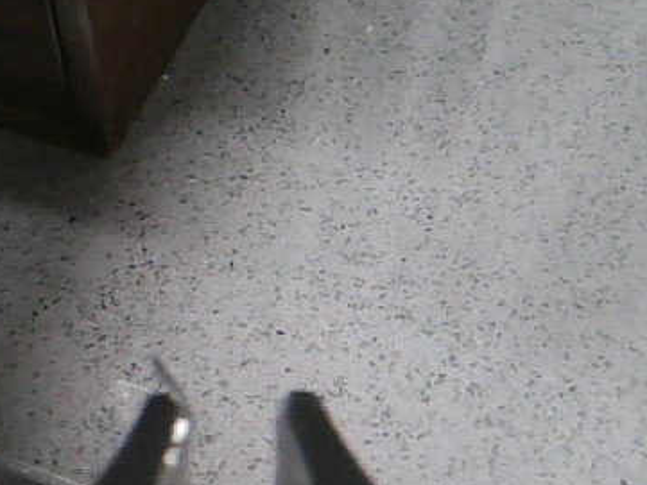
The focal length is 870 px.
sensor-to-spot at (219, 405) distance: 28.4cm
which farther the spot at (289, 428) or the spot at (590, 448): the spot at (590, 448)
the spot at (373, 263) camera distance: 32.1cm
